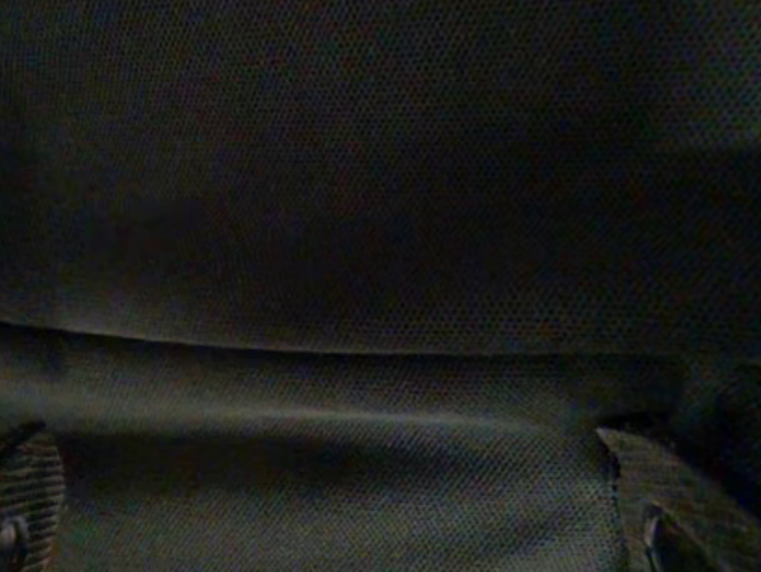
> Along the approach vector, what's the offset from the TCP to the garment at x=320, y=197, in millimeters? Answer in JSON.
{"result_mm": 18}
